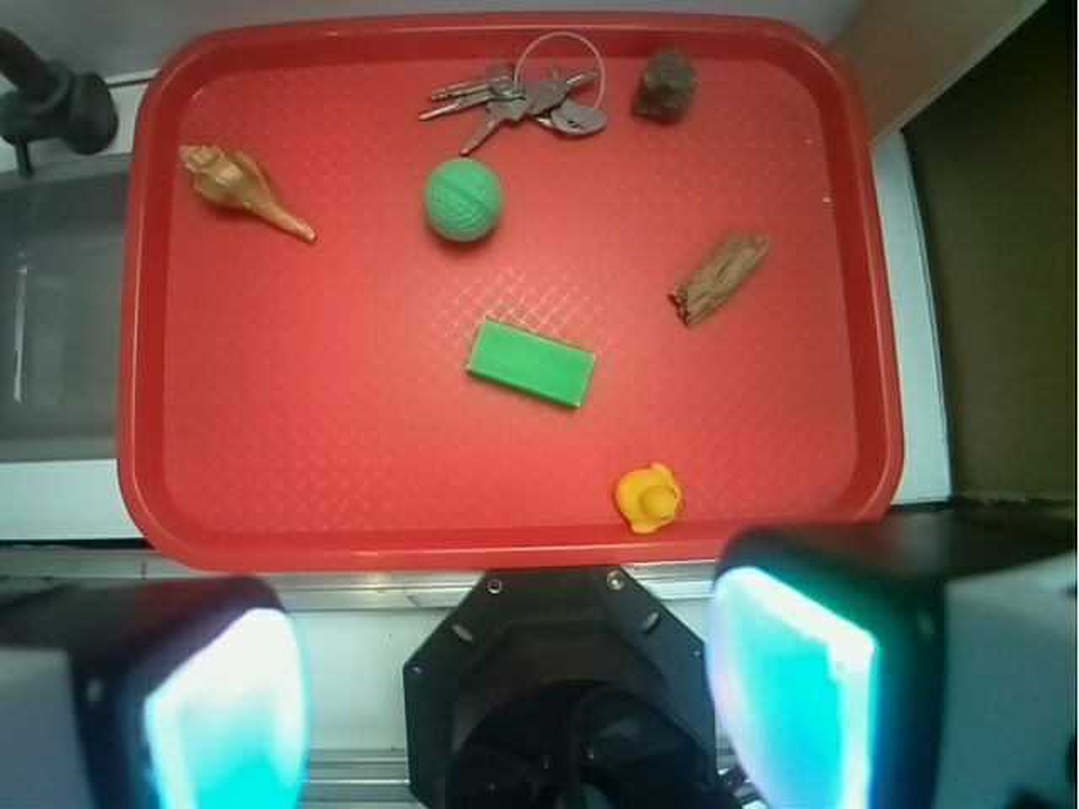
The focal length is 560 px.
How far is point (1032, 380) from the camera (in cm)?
24.9
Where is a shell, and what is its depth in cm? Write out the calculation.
Pixel: (245, 186)
Endpoints: (241, 210), (258, 166)
Size in pixels = √((258 − 241)² + (210 − 166)²) = 47 px
True size ≈ 2.4 cm
Depth = focal length × true size ÷ size in pixels = 560 × 2.4 ÷ 47 = 28.6 cm
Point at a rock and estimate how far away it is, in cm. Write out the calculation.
Pixel: (666, 83)
Endpoints: (640, 77), (693, 94)
Size in pixels = √((693 − 640)² + (94 − 77)²) = 56 px
True size ≈ 2.9 cm
Depth = focal length × true size ÷ size in pixels = 560 × 2.9 ÷ 56 = 29.0 cm
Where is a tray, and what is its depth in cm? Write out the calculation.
Pixel: (338, 489)
Endpoints: (123, 297), (886, 285)
Size in pixels = √((886 − 123)² + (297 − 285)²) = 763 px
True size ≈ 40.6 cm
Depth = focal length × true size ÷ size in pixels = 560 × 40.6 ÷ 763 = 29.8 cm
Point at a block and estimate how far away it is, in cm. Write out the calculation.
Pixel: (531, 361)
Endpoints: (473, 343), (589, 382)
Size in pixels = √((589 − 473)² + (382 − 343)²) = 122 px
True size ≈ 6.2 cm
Depth = focal length × true size ÷ size in pixels = 560 × 6.2 ÷ 122 = 28.5 cm
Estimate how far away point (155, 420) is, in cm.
28.6
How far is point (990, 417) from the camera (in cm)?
27.6
